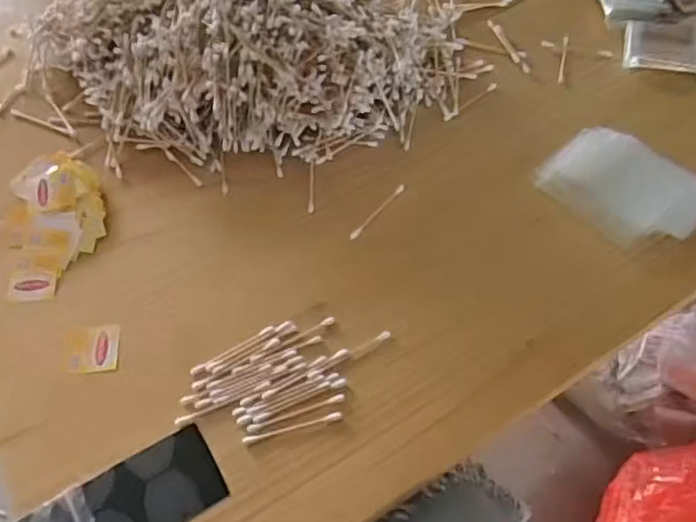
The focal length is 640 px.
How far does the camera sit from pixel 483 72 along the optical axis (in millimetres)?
655

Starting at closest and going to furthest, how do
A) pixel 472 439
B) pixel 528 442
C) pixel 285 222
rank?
pixel 472 439 < pixel 285 222 < pixel 528 442

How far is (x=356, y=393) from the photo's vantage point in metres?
0.475

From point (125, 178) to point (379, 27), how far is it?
0.283 metres

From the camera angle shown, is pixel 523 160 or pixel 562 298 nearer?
pixel 562 298

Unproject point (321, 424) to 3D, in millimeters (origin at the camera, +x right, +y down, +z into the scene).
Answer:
(-19, 119, 463)

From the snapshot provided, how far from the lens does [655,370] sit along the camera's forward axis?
97.0 cm

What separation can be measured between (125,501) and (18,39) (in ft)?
1.786

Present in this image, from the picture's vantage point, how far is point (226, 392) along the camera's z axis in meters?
0.476

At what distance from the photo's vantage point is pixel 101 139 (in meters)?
0.624

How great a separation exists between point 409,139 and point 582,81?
7.74 inches

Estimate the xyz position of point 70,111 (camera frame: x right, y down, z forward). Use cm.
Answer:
(-28.2, -15.2, 65.2)

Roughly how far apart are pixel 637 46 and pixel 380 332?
16.78 inches

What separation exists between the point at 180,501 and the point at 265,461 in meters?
0.063

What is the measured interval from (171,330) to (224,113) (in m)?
0.210

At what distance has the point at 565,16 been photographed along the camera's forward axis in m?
0.712

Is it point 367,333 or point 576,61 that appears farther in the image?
point 576,61

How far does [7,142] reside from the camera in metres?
0.629

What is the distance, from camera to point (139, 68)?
0.611 m

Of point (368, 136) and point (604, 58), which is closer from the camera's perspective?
point (368, 136)

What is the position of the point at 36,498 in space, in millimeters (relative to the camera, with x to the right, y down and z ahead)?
(-216, 165, 444)

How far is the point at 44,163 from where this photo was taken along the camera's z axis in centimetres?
58.8

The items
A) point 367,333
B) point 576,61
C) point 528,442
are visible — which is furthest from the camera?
point 528,442
